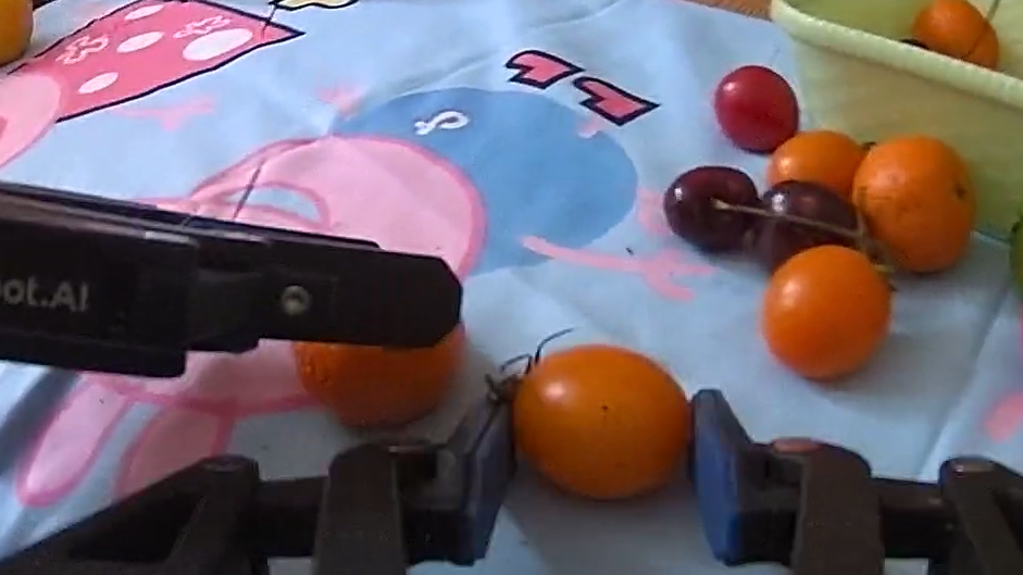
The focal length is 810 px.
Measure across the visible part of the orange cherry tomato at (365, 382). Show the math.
True span ≈ 3.4 cm
Edges: (305, 389), (458, 373)
Apparent span = √((458 - 305)² + (389 - 373)²) = 154 px
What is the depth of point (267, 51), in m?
0.378
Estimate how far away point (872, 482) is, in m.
0.085
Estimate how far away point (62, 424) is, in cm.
17.1
